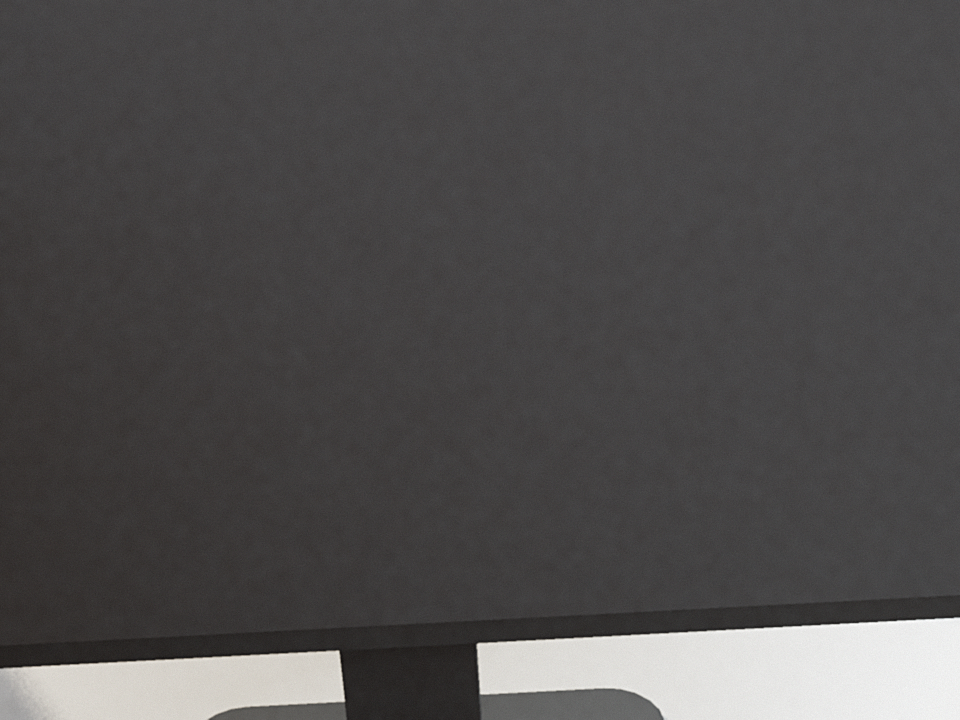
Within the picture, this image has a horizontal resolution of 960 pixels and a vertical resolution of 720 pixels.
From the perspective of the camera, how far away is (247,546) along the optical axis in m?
0.565

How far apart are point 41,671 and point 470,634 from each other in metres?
0.282

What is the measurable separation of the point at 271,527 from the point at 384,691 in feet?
0.306

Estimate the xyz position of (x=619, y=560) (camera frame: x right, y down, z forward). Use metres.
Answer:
(0.053, 0.077, 0.570)

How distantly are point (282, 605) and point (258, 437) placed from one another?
73 mm

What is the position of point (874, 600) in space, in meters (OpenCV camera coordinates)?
(0.153, 0.094, 0.580)

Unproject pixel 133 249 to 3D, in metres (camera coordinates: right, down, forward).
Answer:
(-0.120, -0.038, 0.515)

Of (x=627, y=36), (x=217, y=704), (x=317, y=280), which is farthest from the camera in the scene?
(x=217, y=704)

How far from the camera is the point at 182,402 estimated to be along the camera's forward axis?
1.771 ft

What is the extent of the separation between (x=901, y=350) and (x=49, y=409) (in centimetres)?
30.8

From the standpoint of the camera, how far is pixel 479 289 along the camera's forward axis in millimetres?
523

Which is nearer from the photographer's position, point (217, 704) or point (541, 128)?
point (541, 128)

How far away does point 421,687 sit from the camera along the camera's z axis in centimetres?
60.6

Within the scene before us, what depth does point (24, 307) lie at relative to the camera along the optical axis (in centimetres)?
52.3

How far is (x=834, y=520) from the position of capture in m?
0.564

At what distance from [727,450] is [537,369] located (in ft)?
0.257

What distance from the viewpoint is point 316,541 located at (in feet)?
1.853

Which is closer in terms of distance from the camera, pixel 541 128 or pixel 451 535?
pixel 541 128

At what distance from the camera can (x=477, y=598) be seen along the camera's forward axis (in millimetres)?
577

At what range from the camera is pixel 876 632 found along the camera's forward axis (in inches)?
29.42

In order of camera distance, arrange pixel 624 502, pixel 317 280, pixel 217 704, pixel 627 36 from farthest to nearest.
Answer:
pixel 217 704, pixel 624 502, pixel 317 280, pixel 627 36

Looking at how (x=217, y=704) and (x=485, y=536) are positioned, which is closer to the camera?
(x=485, y=536)

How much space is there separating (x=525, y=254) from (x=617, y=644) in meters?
0.298
